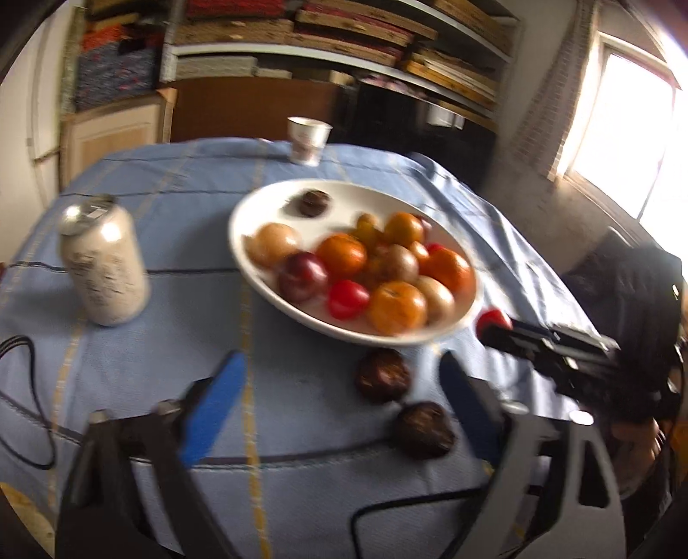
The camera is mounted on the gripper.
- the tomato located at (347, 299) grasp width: 3.0 cm
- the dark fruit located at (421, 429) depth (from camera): 14.4 cm
